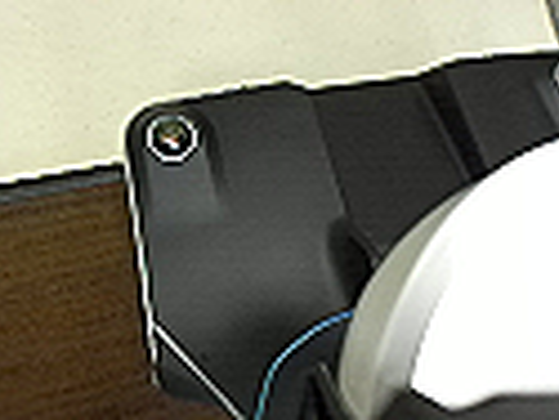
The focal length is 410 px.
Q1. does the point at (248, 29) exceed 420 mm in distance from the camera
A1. yes

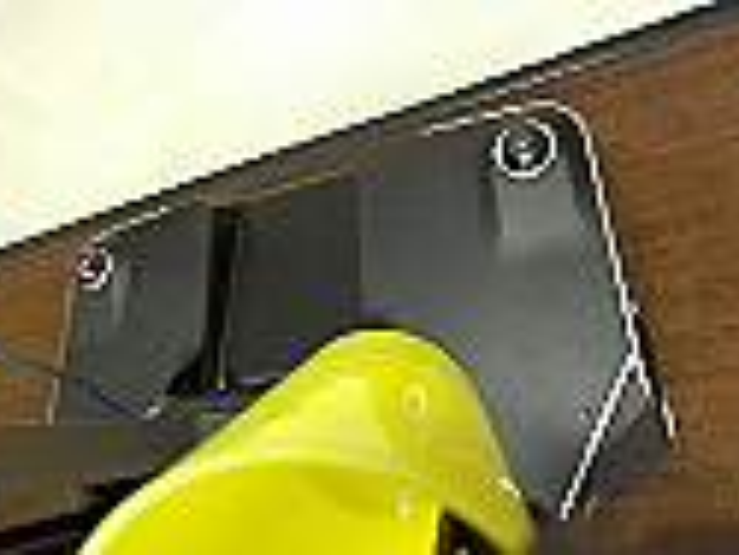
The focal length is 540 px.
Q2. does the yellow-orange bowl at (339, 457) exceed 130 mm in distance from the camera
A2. no

